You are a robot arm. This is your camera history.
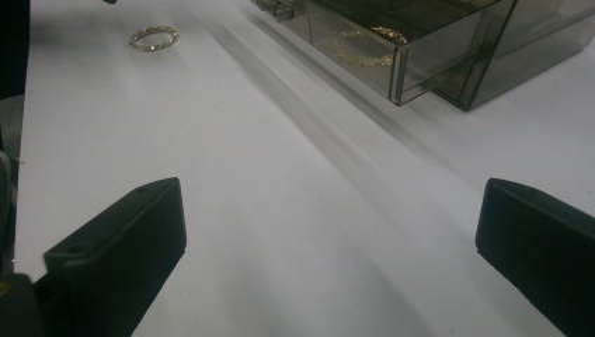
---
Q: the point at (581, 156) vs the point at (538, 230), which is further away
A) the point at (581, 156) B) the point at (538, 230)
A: A)
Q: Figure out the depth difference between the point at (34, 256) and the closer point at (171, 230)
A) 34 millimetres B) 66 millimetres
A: B)
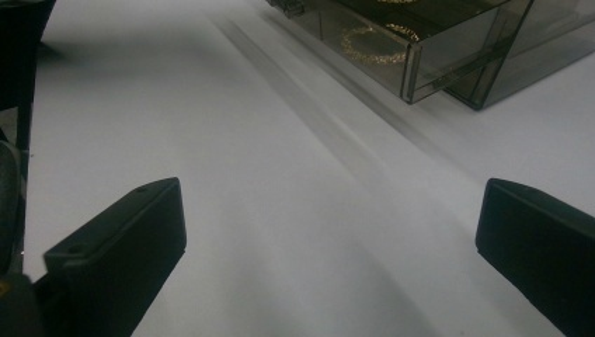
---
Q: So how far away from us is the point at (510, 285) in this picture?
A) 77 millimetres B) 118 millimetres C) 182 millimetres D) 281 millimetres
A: B)
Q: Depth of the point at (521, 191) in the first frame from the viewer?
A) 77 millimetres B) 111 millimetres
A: A)
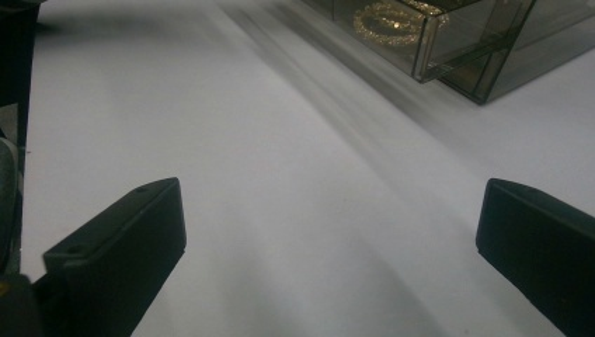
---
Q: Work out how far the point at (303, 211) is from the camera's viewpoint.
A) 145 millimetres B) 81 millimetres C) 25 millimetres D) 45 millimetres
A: A)
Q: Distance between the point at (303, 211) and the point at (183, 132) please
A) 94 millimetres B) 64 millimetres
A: A)
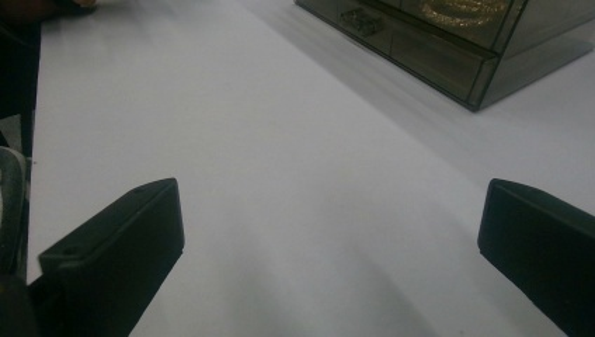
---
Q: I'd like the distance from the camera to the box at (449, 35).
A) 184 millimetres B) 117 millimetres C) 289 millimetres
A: A)
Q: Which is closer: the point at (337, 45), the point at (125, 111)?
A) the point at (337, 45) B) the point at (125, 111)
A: B)
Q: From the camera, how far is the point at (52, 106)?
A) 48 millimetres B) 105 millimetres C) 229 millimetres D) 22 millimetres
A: C)
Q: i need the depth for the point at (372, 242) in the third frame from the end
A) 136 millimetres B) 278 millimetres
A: A)
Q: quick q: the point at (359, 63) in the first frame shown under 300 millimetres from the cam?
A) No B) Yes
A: B)
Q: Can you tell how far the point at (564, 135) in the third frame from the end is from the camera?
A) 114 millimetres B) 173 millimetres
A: B)
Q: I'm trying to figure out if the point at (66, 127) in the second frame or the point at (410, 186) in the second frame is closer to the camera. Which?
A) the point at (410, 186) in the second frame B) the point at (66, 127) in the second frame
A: A)
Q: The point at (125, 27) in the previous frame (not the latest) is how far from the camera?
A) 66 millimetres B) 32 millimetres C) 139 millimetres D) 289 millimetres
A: D)
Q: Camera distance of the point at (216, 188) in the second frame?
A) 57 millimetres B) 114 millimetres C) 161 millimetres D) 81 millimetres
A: C)
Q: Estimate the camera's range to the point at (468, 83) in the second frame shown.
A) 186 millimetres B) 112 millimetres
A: A)
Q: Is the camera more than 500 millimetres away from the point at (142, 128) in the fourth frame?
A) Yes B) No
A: B)
